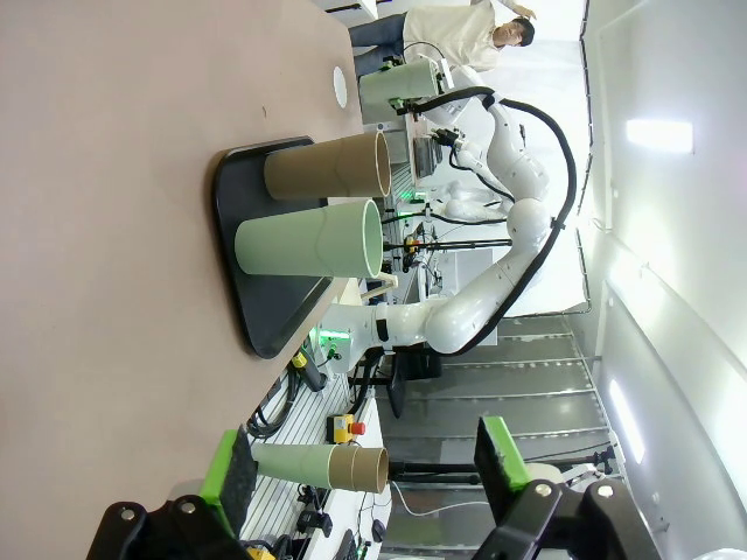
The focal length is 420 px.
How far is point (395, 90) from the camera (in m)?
0.844
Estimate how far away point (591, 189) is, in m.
3.490
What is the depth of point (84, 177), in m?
0.260
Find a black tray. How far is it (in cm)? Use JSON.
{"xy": [273, 303], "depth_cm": 59.7}
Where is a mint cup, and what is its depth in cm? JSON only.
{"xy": [335, 239], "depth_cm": 41.6}
